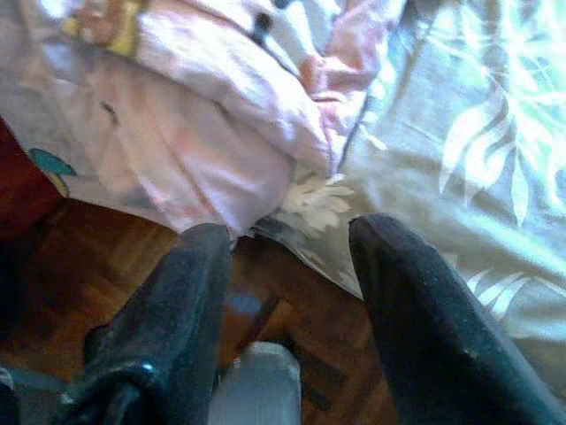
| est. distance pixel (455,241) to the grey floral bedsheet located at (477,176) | 5 cm |
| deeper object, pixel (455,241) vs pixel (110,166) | pixel (110,166) |
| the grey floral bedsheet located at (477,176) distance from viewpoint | 28 cm |
